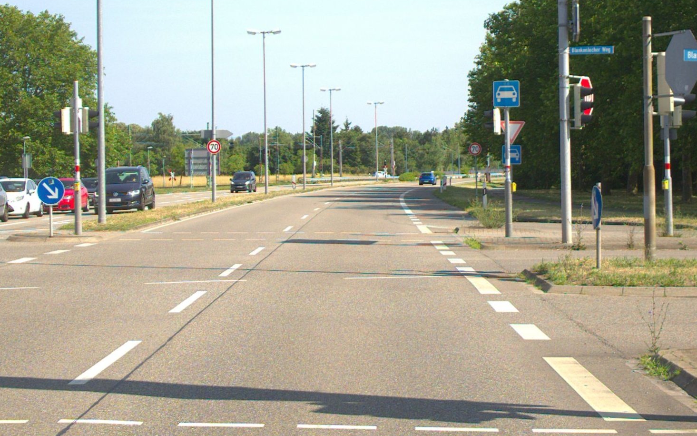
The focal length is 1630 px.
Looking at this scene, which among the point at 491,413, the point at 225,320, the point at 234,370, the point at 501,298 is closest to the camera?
the point at 491,413

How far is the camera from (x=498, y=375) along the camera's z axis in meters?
12.4

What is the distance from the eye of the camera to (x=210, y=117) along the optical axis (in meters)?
71.7

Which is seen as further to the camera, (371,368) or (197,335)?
(197,335)

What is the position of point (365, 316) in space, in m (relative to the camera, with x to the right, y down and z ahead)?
(0.18, 1.04, 17.31)

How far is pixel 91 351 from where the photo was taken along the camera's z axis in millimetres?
13570

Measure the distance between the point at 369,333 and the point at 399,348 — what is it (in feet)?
3.90

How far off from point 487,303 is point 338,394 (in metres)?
8.06

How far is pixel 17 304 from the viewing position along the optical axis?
59.8ft

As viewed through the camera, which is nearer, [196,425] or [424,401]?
[196,425]

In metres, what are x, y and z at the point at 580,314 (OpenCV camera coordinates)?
(2.51, 1.04, 17.65)

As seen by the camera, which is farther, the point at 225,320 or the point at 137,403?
the point at 225,320

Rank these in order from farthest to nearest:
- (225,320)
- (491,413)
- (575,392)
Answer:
(225,320) → (575,392) → (491,413)

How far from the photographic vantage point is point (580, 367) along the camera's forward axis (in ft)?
42.6

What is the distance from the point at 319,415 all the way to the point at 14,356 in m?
4.03

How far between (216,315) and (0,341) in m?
3.12

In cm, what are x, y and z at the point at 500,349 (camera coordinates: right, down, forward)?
(132, 114, 1419)

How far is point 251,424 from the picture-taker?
9841 millimetres

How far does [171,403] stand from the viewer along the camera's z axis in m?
10.8

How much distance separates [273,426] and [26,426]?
1466mm

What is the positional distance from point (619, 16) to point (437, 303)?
50133 mm

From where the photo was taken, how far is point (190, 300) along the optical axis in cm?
1916

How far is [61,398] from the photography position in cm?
1091
